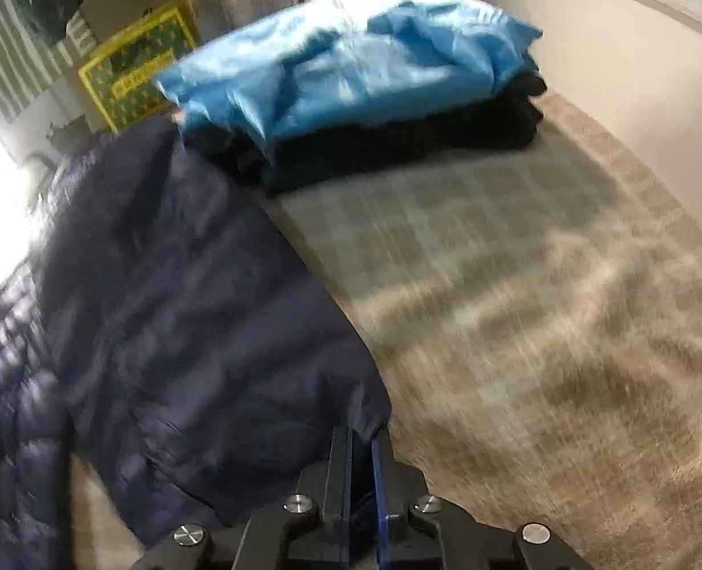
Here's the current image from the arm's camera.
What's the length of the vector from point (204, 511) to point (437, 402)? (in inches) Point (204, 511) and point (437, 402) sit about 4.3 inches from each other.
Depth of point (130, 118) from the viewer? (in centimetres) The camera is separated from point (130, 118) by 83.2 centimetres.
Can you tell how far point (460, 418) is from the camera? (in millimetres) Point (460, 418) sits 126 millimetres from the camera.
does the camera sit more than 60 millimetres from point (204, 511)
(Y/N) Y.
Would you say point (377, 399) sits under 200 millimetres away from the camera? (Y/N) Y.
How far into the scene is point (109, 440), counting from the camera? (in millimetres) Point (109, 440) sits 143 millimetres from the camera.
